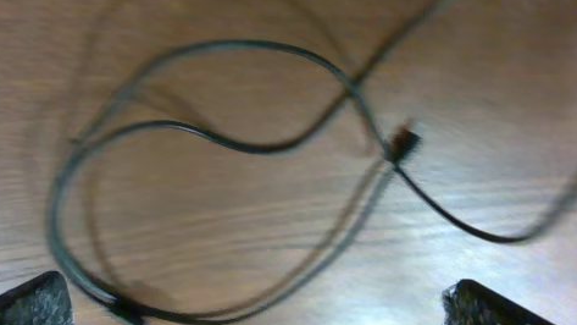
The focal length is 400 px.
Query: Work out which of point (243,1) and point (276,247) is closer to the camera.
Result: point (243,1)
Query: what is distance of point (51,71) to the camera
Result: 17.7 centimeters
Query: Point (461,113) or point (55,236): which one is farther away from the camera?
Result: point (461,113)
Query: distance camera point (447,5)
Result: 21.7 centimeters
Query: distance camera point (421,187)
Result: 24.9 centimeters
